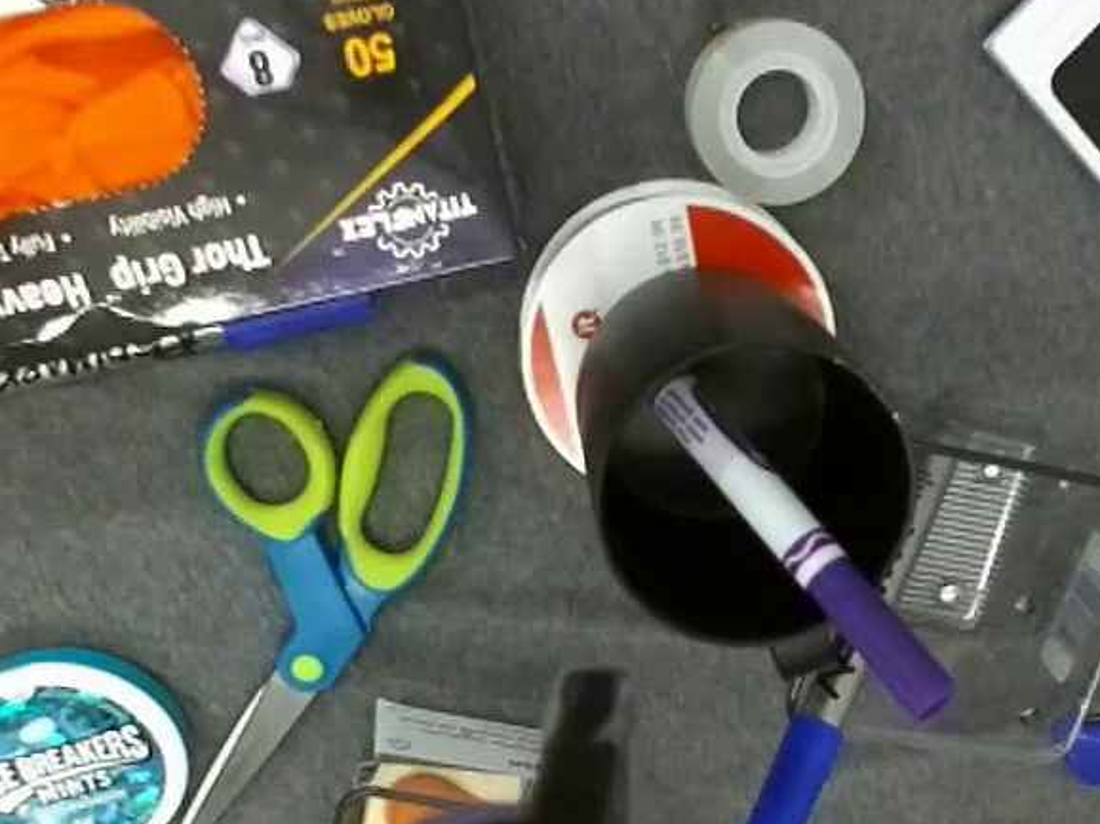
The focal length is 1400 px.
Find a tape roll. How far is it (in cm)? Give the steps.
Position in the image: (773, 44)
Opposite edges: (775, 19), (775, 204)
Apparent size = 204 − 19 = 185 px
Actual size ≈ 5.4 cm
Depth = focal length × actual size / apparent size = 1400 × 5.4 / 185 = 40.9 cm
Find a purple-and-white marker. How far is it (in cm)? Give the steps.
Position in the image: (773, 510)
Opposite edges: (668, 385), (941, 710)
Apparent size = √((941 − 668)² + (710 − 385)²) = 424 px
Actual size ≈ 11.2 cm
Depth = focal length × actual size / apparent size = 1400 × 11.2 / 424 = 37.0 cm
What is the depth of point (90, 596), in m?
0.477
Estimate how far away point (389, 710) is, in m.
0.508
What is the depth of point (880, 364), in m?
0.481
